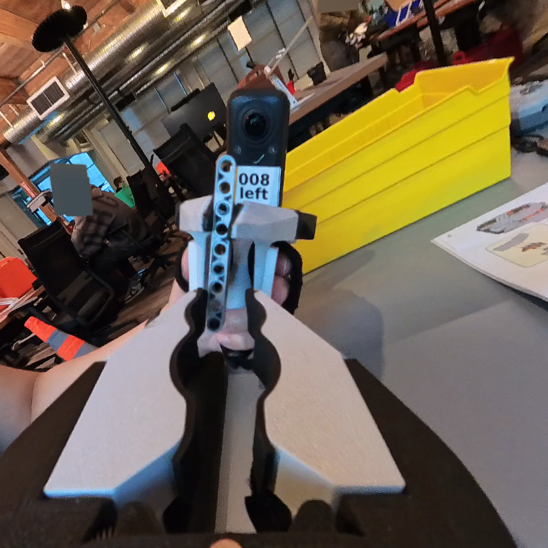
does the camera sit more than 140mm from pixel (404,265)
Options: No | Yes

Yes

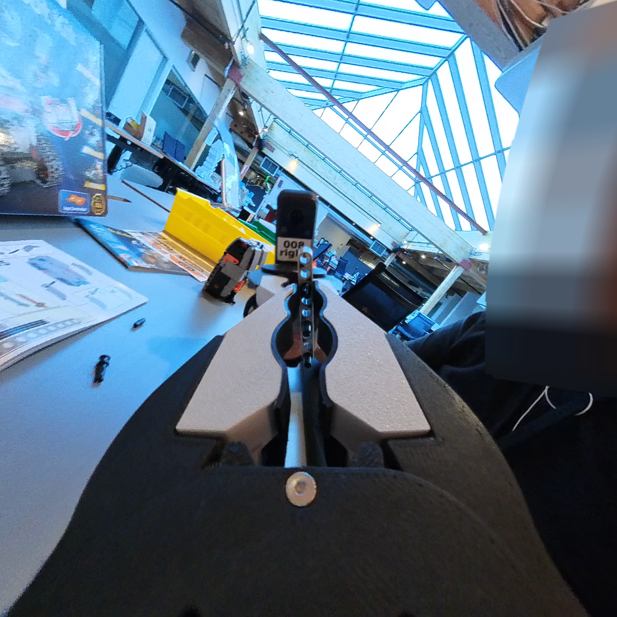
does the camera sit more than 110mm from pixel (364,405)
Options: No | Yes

No

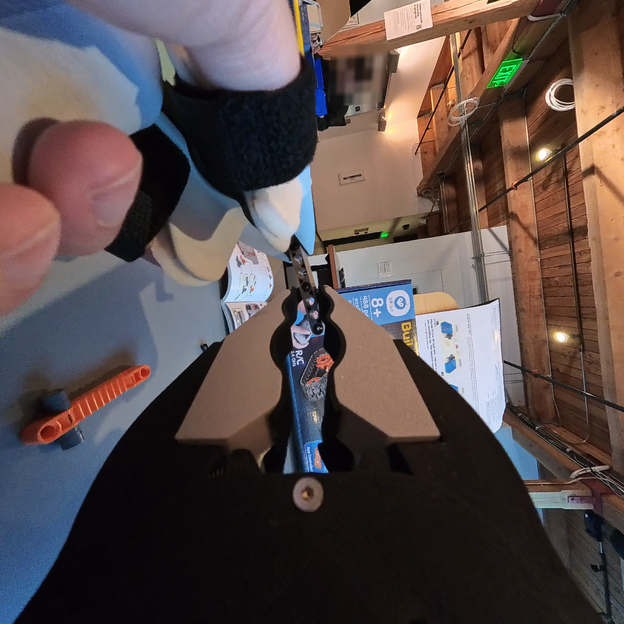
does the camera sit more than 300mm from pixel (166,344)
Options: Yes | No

No

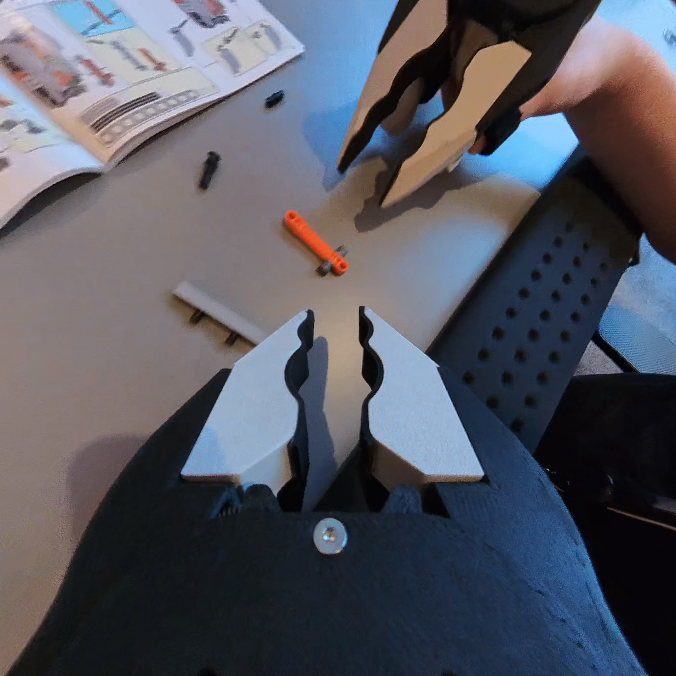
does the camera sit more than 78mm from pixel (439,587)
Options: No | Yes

No

